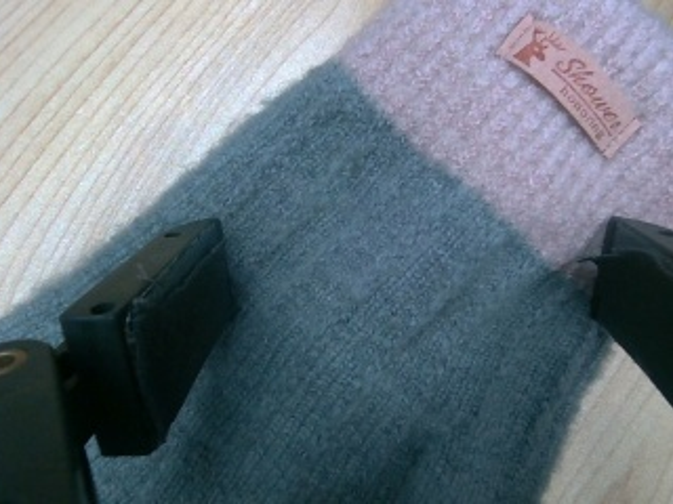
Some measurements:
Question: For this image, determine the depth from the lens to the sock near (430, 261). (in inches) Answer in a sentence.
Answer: The sock near (430, 261) has a depth from the camera of 4 in.

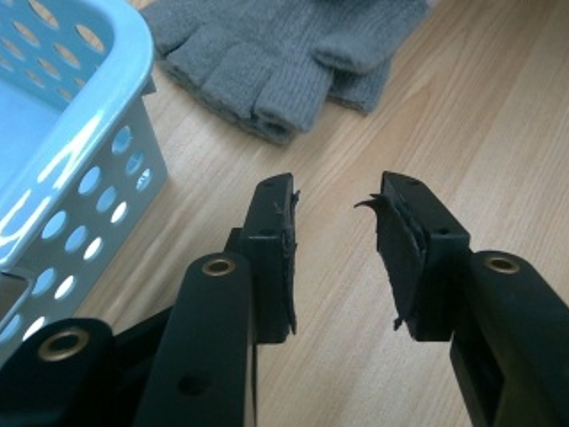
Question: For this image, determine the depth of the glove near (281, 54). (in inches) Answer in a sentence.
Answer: The glove near (281, 54) has a depth from the camera of 8 in.

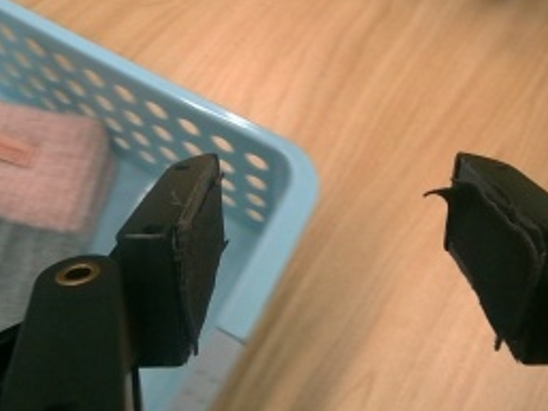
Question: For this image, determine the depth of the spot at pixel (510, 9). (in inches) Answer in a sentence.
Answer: The spot at pixel (510, 9) has a depth from the camera of 12 in.

